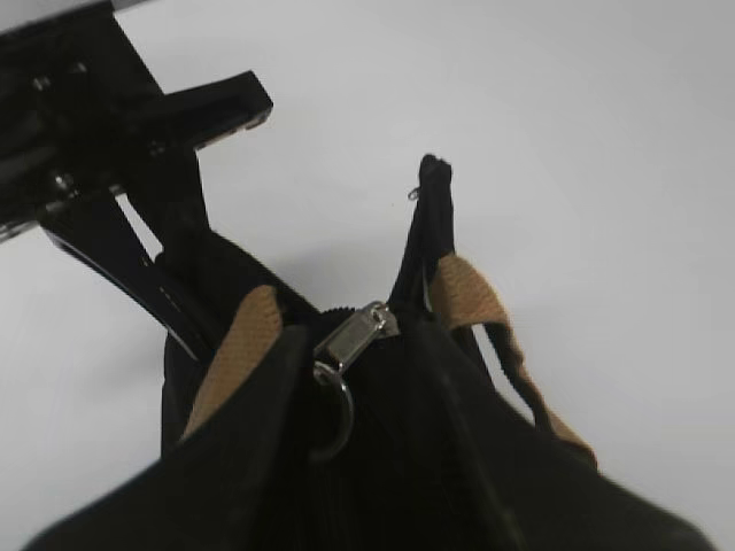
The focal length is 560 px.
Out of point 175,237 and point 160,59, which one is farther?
point 160,59

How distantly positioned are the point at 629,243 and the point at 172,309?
0.328m

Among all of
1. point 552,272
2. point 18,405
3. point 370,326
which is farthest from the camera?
point 552,272

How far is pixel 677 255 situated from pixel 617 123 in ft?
0.431

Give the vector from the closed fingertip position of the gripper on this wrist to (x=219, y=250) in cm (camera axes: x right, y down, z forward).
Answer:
(-4.7, -2.7, 6.0)

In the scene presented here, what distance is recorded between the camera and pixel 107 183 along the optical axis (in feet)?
0.665

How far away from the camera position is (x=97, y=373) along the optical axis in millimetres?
321

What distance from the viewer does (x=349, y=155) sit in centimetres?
42.7

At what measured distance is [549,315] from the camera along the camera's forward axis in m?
0.362

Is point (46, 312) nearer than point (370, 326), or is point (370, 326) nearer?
point (370, 326)

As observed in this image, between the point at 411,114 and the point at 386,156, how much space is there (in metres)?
0.053

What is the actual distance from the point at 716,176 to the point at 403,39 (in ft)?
0.928

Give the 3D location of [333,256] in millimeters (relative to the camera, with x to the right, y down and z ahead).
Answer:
(-24, 1, 375)

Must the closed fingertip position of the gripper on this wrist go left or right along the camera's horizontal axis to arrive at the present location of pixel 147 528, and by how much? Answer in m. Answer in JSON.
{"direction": "left", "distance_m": 0.021}

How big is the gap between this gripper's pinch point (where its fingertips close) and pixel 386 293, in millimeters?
241

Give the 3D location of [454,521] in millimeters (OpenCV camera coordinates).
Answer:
(12, 39, 84)

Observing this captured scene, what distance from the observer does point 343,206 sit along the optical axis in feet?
1.311

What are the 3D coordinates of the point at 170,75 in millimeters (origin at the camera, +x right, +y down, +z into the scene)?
(-163, -147, 463)

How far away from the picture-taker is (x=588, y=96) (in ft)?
1.592

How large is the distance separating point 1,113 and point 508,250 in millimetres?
299

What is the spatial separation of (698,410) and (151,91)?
0.336m

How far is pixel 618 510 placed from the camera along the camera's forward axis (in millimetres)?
62

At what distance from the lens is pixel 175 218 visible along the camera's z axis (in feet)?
0.632

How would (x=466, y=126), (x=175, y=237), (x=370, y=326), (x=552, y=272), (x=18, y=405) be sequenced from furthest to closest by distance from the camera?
(x=466, y=126), (x=552, y=272), (x=18, y=405), (x=175, y=237), (x=370, y=326)

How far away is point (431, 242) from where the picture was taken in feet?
0.594

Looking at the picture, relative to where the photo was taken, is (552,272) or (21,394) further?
(552,272)

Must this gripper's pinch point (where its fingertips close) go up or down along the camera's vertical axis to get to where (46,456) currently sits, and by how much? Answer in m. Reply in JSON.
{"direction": "down", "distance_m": 0.079}
